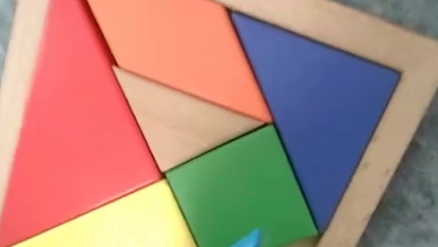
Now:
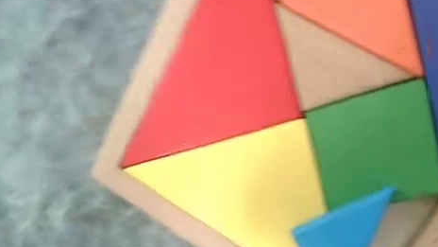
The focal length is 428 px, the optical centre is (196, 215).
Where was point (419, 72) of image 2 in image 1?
[268, 118]
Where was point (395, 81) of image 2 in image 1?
[247, 131]
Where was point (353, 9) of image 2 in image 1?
[190, 64]
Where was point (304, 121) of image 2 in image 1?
[166, 181]
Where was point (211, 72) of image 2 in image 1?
[66, 142]
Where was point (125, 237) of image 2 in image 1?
out of view
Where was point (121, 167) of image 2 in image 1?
out of view
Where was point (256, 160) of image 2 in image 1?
[130, 224]
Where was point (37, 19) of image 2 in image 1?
out of view
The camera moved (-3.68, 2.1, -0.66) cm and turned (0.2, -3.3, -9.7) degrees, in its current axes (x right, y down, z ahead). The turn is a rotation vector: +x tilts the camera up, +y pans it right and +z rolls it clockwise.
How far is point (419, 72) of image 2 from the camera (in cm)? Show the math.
Same point in image 1: (268, 118)
Lens distortion: small
Corrected for the turn = (268, 118) rotated by (-0.2, 3.3, 9.7) degrees = (309, 134)
Shift in x = 309 - 419 = -110 px
Pixels from centre = 309 - 196 = 113 px
Depth = (focal length * move right - pixels from centre * move ahead) / shift = (428 * (-3.68) - 113 * (-0.66)) / (-110) = (-1575.04 - (-74.58)) / (-110) = -1500.46 / (-110) = 13.6 cm
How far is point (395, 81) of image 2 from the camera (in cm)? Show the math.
Same point in image 1: (247, 131)
Lens distortion: small
Corrected for the turn = (247, 131) rotated by (-0.2, 3.3, 9.7) degrees = (286, 144)
Shift in x = 286 - 395 = -109 px
Pixels from centre = 286 - 196 = 90 px
Depth = (focal length * move right - pixels from centre * move ahead) / shift = (428 * (-3.68) - 90 * (-0.66)) / (-109) = (-1575.04 - (-59.4)) / (-109) = -1515.64 / (-109) = 13.9 cm
